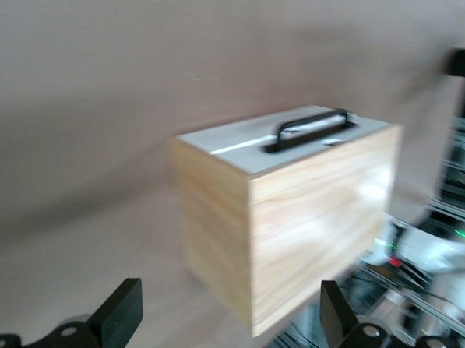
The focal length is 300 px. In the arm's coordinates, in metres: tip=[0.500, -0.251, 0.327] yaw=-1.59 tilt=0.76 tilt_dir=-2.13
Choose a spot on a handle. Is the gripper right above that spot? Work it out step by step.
Handle: at (283, 144)
Spot straight below the gripper: (82, 137)
Error right in the image ~ 0.209 m
Error up in the image ~ -0.018 m
Image right, in the arm's axes = (cos(yaw), sin(yaw)) = (cos(-1.59), sin(-1.59)) = (-0.019, -1.000)
Image up, in the arm's axes = (-sin(yaw), cos(yaw)) = (1.000, -0.019)
Move = error right * image right + error up * image up = 0.209 * (-0.019, -1.000) + (-0.018) * (1.000, -0.019) = (-0.022, -0.209) m
Target = tip + move = (0.500, -0.251) + (-0.022, -0.209) = (0.478, -0.460) m
Distance to move = sqrt((-0.022)**2 + (-0.209)**2) = 0.210 m
Lined up (within 0.02 m)? 0.210 >= 0.02, so no
